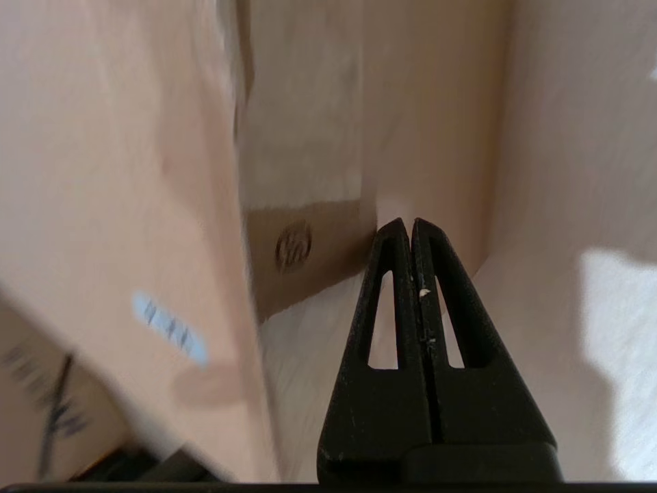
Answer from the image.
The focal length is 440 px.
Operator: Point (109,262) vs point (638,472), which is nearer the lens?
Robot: Point (109,262) is in front.
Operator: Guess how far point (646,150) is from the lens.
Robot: It's roughly 0.167 meters from the lens.
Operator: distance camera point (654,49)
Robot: Roughly 0.151 meters.
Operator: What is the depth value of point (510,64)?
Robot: The depth is 0.188 meters.
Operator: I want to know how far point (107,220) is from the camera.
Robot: 0.139 meters.
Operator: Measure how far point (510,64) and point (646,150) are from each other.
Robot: Approximately 0.067 meters.
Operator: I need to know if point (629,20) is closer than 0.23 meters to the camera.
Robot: yes
